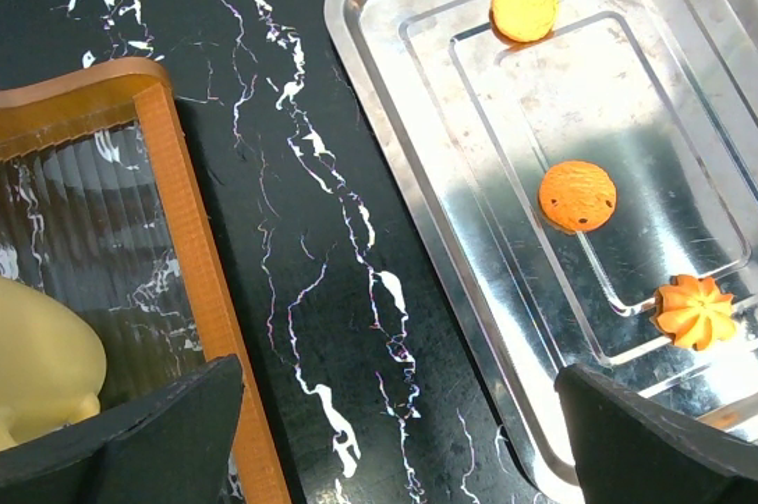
Is the round orange cookie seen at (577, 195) too wide for a 6 centimetres grip? True or false?
false
In the camera's frame, what displacement brings the orange flower-shaped biscuit seen at (694, 308) to where the round orange cookie seen at (577, 195) is? Give left/right, up/down and forward/back. (Unit: centimetres) Round it.
left by 6 centimetres; up by 6 centimetres; forward by 2 centimetres
Would a 2 centimetres gap between the fingers be too small for the orange flower-shaped biscuit? True or false?
true
